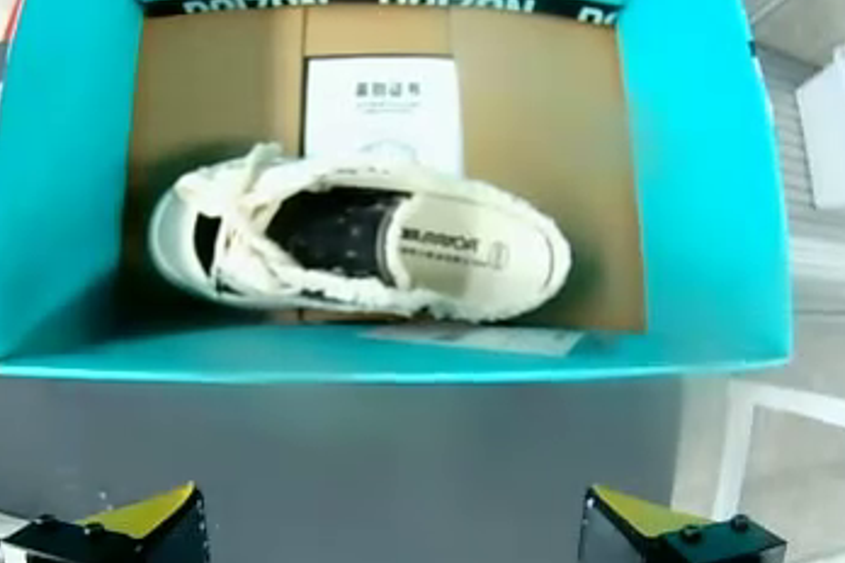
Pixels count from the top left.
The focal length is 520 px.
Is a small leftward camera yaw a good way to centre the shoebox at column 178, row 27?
yes
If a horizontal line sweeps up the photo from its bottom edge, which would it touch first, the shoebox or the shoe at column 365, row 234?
the shoe
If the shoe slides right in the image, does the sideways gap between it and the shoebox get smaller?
no
